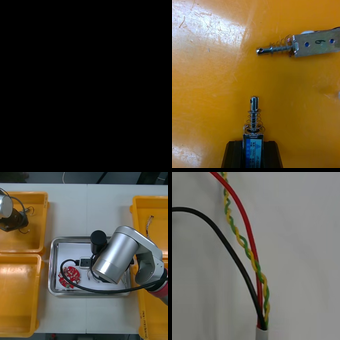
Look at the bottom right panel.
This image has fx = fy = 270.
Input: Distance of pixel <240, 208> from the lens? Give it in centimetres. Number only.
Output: 12.2
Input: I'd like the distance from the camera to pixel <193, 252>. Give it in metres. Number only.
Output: 0.134
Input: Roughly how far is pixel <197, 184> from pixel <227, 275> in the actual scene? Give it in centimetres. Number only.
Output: 5.2
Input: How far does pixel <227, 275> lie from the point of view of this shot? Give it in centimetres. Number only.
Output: 14.4
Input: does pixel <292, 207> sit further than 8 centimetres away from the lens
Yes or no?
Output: Yes.
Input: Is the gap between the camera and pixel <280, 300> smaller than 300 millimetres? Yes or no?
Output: Yes.
